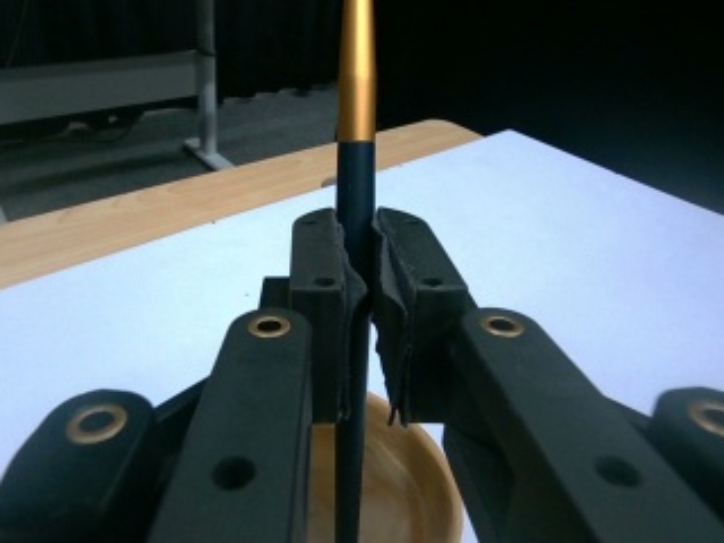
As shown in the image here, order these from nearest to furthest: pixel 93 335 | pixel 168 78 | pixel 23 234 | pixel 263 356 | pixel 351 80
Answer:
pixel 263 356
pixel 351 80
pixel 93 335
pixel 23 234
pixel 168 78

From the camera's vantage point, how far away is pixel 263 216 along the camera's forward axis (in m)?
0.357

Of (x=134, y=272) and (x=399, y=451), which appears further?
(x=134, y=272)

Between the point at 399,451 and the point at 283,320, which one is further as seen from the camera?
the point at 399,451

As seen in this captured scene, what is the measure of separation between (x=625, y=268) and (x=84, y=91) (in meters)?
1.575

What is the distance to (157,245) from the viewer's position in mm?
307

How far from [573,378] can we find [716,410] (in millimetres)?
17

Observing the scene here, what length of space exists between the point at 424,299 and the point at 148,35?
79.01 inches

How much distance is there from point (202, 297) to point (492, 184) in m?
0.299

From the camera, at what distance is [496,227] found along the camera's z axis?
15.75 inches

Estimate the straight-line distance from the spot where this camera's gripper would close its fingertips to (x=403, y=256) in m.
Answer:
0.022

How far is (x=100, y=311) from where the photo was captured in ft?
0.828

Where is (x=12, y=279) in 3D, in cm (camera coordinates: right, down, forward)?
(-21.4, 0.5, 28.3)

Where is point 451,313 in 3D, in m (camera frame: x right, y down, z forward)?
(0.014, 0.007, 0.082)

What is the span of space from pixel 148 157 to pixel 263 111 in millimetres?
734

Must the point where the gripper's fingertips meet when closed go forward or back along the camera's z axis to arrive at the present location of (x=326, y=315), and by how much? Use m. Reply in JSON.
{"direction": "back", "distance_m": 0.032}

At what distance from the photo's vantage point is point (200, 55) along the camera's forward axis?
62.85 inches

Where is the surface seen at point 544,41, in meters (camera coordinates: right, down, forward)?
(0.330, -0.419, 0.920)

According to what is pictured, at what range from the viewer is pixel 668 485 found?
0.164 feet

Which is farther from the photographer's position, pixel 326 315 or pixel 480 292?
pixel 480 292

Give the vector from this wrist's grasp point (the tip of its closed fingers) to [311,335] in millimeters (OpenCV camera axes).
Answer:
(-8, 8, -39)

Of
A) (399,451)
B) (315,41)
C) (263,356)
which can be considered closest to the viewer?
(263,356)

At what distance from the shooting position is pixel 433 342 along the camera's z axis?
0.083 meters

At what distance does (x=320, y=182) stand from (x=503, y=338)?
0.394 m

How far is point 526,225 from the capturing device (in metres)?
0.413

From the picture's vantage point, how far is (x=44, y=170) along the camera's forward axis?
62.81 inches

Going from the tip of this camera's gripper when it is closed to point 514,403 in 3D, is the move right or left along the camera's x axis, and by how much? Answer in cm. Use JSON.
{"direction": "right", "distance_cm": 1.8}
